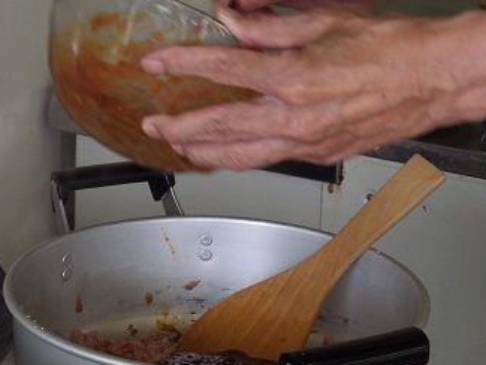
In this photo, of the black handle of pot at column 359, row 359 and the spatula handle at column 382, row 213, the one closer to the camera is the black handle of pot.
